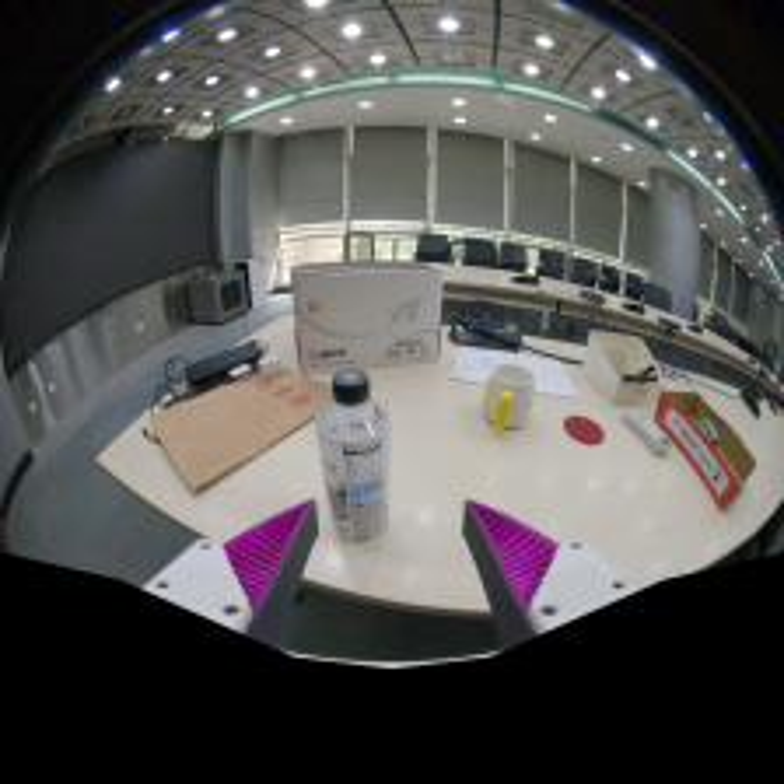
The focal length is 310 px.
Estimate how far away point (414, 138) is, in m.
3.863
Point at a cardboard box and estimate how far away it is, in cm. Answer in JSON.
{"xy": [348, 313], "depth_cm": 61.1}
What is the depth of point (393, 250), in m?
4.889
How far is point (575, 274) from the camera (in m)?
4.572
